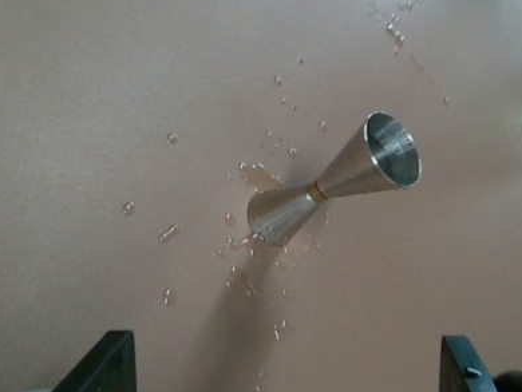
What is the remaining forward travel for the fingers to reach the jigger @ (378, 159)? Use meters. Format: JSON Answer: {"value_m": 0.141}
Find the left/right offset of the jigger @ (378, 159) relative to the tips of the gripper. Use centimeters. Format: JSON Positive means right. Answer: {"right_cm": 4.3}
